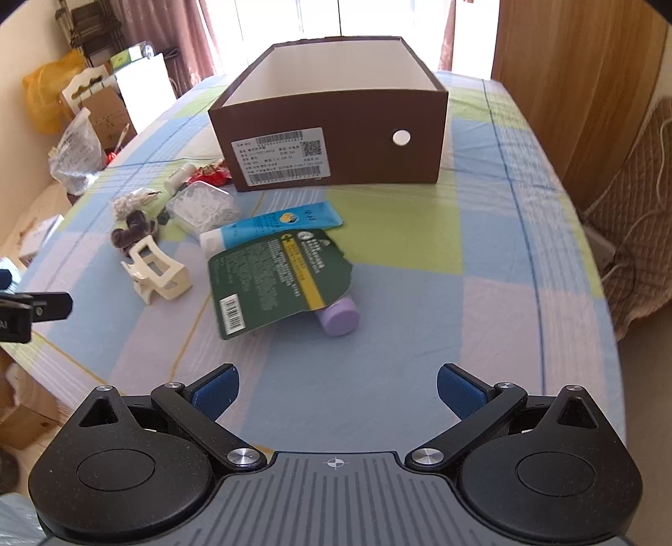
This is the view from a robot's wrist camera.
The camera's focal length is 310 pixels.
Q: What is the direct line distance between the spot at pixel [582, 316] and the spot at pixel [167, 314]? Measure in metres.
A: About 0.394 m
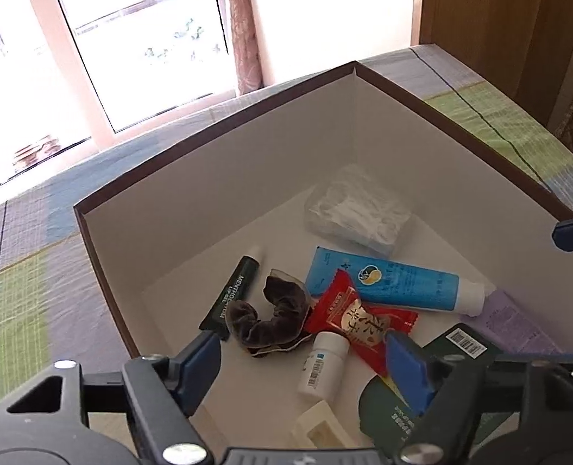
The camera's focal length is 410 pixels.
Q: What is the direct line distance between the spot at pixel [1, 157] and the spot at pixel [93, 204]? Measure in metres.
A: About 1.694 m
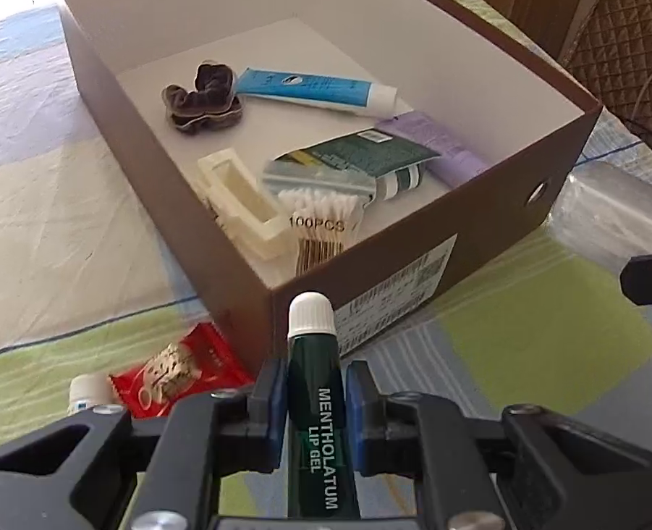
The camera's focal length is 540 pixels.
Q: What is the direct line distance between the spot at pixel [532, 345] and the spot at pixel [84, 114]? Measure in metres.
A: About 0.402 m
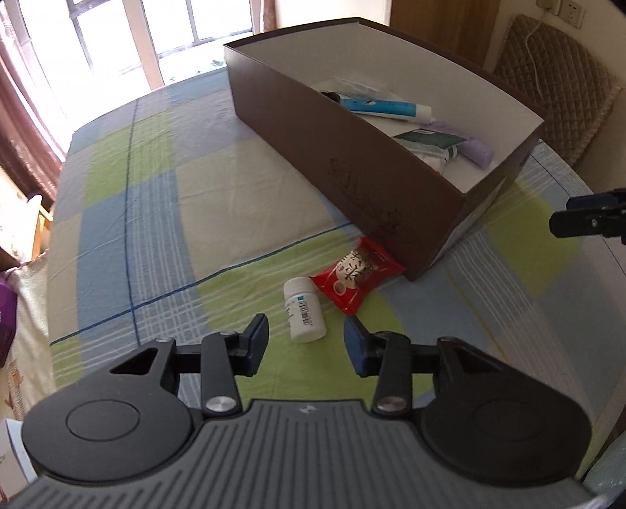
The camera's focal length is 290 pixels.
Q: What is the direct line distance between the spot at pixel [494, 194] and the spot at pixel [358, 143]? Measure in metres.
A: About 0.144 m
